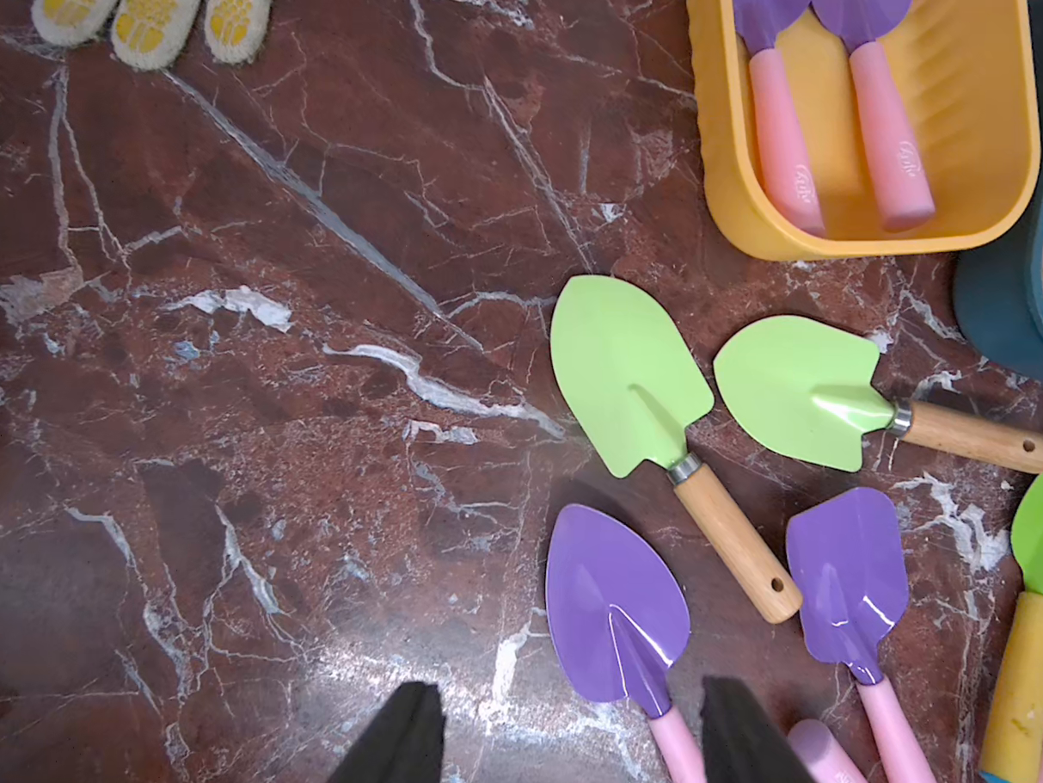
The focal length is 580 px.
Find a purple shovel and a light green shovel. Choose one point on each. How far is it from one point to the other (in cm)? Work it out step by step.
Purple shovel: at (615, 606), depth ≈ 29.8 cm
Light green shovel: at (627, 373), depth ≈ 30.9 cm
Offset in the image plane ≈ 11.3 cm
Depth offset = 30.9 - 29.8 = 1.1 cm
Total distance = sqrt(offset in the image plane^2 + depth offset^2) = sqrt(11.3^2 + 1.1^2) = 11.4 cm
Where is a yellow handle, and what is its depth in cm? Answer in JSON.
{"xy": [1011, 756], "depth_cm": 30.8}
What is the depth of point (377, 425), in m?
0.287
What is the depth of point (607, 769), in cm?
30.1
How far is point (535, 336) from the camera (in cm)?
30.3
